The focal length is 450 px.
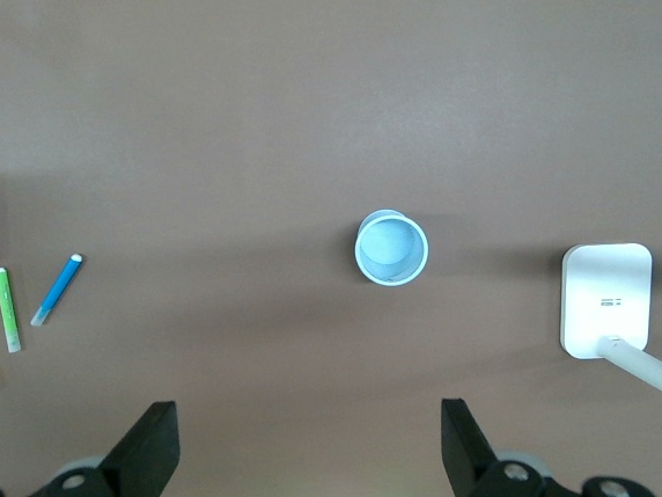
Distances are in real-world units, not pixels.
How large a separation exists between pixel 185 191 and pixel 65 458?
48.9 cm

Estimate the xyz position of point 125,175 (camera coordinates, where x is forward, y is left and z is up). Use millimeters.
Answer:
(658, 301, 107)

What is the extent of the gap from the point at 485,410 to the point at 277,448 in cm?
33.0

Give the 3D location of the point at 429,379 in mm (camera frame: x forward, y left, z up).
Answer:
(676, -150, -198)

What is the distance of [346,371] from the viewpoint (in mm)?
683

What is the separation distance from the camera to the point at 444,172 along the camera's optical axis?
0.626m

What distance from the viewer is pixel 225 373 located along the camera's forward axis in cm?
69.7

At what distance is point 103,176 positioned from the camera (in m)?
0.661

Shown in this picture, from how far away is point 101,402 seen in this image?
0.719m

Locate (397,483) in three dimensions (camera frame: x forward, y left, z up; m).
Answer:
(0.706, -0.105, -0.372)

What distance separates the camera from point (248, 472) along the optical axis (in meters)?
0.721

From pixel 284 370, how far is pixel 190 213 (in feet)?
0.900

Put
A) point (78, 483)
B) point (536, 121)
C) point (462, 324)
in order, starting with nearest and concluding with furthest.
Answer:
point (78, 483)
point (536, 121)
point (462, 324)

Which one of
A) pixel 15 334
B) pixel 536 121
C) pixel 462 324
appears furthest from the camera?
pixel 15 334

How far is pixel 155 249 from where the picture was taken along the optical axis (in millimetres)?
673

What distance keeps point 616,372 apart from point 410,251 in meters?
0.363

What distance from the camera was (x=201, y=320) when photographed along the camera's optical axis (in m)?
0.686

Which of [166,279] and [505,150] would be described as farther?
[166,279]

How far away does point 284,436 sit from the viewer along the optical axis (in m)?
0.707

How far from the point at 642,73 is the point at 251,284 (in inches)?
24.29

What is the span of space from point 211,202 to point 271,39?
242 millimetres

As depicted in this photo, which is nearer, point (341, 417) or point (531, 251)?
point (531, 251)

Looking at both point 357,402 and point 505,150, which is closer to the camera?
point 505,150
